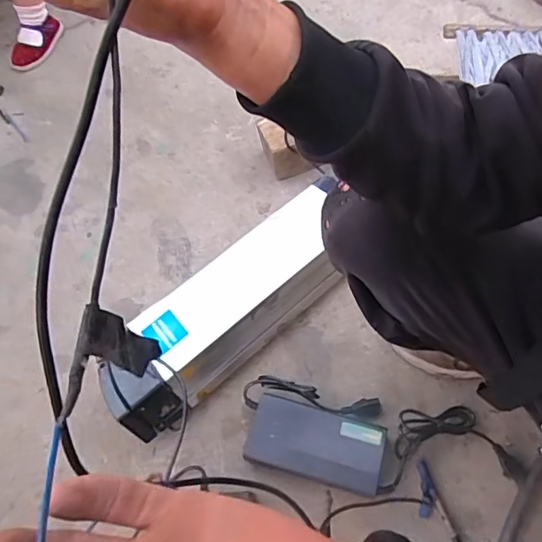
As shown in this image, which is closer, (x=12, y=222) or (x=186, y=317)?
(x=186, y=317)

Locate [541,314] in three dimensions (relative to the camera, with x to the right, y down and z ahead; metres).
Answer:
(0.232, 0.037, 0.411)

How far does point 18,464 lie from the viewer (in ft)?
2.555

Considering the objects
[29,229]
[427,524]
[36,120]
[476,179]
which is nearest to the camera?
[476,179]

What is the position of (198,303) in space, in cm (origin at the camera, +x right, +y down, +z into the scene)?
(-10.1, 4.3, 73.6)

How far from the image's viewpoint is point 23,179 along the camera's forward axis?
38.68 inches

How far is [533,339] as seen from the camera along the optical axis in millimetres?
420

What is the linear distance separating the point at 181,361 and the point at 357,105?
485 mm

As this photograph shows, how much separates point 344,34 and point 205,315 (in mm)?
713

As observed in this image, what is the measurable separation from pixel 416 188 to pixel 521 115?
8.1cm

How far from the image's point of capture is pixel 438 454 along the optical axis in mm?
704

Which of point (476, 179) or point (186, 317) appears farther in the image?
point (186, 317)

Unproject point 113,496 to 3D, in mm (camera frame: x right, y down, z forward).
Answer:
(-65, 94, 230)

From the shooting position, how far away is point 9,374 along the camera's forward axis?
2.745 feet

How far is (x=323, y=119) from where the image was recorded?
0.918 feet

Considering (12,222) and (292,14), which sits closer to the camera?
(292,14)

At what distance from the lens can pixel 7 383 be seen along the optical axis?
83.0 centimetres

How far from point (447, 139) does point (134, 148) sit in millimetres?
802

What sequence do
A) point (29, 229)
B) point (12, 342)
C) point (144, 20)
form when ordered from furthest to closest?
1. point (29, 229)
2. point (12, 342)
3. point (144, 20)

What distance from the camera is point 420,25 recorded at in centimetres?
105.4

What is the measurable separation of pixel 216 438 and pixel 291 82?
0.603 metres

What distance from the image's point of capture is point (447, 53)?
101.7 centimetres

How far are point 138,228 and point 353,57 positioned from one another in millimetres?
701
